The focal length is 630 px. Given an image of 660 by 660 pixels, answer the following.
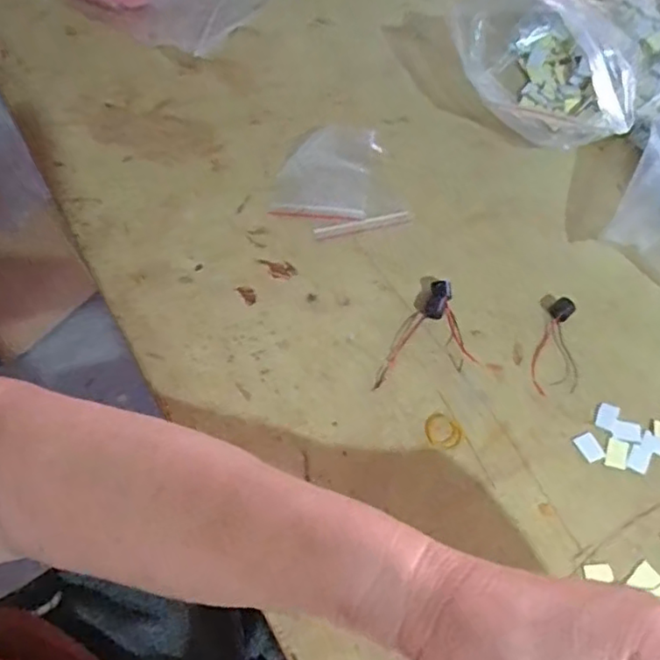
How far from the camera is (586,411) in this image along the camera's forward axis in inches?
13.56

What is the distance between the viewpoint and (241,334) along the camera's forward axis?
0.36 meters

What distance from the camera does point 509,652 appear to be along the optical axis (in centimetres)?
19.9

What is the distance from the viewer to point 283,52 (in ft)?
1.55

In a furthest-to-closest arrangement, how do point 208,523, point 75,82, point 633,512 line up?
point 75,82 > point 633,512 > point 208,523

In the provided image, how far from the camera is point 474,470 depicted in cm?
33.0

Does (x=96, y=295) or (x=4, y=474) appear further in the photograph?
(x=96, y=295)

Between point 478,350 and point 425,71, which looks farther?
point 425,71

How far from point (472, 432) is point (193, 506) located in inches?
6.10

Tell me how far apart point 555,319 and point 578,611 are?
0.641 feet

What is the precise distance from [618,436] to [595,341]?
0.06 meters

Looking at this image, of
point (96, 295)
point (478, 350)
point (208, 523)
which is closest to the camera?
point (208, 523)

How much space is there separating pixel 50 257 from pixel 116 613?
655 millimetres

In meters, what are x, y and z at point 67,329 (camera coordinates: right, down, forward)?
(-0.492, -0.001, 1.185)

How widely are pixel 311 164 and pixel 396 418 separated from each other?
0.18 metres

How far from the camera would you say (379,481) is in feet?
1.06

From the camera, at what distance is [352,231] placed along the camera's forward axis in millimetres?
401

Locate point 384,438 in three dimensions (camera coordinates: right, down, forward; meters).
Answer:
(0.029, 0.058, 0.336)

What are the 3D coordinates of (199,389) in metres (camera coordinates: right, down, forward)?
(-0.072, 0.033, 0.349)

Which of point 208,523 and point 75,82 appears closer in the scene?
point 208,523

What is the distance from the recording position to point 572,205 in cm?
41.0

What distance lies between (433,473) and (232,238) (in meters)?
0.19

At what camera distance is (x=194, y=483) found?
0.27 meters
